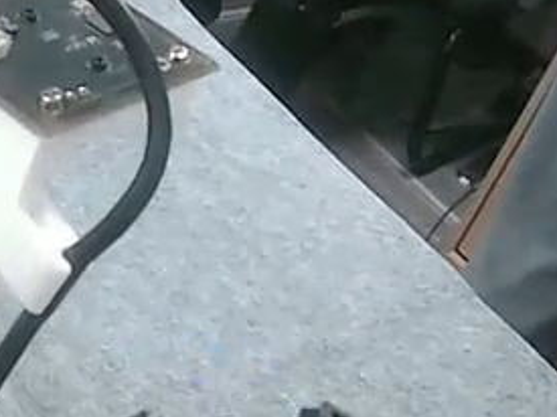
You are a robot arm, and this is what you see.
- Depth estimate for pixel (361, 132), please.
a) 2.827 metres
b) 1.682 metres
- b) 1.682 metres
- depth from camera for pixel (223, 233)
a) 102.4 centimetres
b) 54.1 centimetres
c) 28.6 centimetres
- b) 54.1 centimetres
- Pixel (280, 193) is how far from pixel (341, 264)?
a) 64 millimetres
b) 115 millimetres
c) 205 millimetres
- a) 64 millimetres
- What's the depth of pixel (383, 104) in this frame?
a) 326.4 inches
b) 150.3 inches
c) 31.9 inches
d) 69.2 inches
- d) 69.2 inches
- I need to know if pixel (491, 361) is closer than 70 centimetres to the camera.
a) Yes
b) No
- a) Yes
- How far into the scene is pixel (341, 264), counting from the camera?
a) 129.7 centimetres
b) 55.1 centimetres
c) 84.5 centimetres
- b) 55.1 centimetres
